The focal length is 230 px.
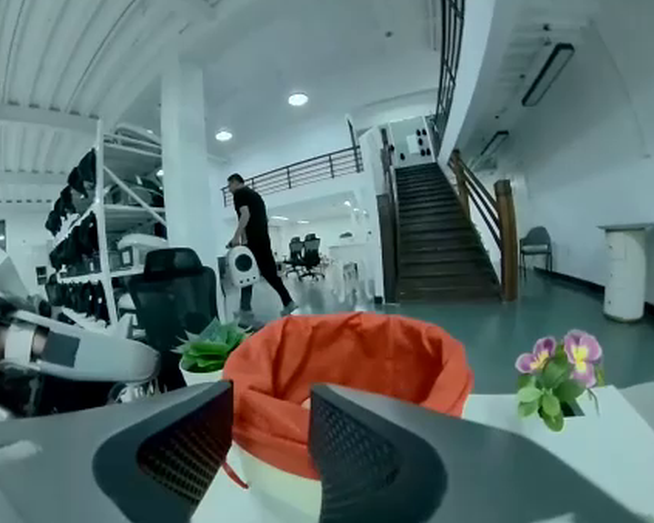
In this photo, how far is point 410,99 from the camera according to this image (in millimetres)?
4823

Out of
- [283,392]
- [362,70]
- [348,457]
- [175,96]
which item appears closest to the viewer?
[348,457]

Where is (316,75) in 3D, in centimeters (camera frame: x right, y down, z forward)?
(-5.0, -352.7, 383.2)

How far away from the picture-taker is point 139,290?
1008mm

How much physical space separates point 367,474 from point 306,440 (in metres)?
0.03

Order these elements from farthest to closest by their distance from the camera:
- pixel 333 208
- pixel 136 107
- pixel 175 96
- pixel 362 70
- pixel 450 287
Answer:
pixel 333 208 → pixel 362 70 → pixel 450 287 → pixel 136 107 → pixel 175 96

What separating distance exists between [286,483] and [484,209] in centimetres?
380.2

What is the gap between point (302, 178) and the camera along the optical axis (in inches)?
221.15

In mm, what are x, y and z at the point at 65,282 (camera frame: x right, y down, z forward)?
(-2431, 179, 1358)

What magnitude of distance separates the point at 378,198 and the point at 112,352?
2.80 metres

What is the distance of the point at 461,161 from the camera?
3.63 metres

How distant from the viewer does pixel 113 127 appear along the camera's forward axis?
1.03 metres

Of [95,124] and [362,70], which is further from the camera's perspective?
[362,70]

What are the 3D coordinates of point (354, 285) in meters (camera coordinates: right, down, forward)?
(0.368, 0.310, 3.093)

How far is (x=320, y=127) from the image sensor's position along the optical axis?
537.0cm

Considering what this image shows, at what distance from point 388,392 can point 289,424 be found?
17.7 centimetres

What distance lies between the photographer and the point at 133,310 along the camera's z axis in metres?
1.11

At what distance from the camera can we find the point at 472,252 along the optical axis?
289.9 cm

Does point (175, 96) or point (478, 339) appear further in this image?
point (478, 339)

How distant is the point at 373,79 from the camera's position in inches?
168.27

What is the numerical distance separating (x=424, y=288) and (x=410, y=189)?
2.24 meters

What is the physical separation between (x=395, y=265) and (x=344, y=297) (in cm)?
75.5

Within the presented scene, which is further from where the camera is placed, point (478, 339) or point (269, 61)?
point (269, 61)
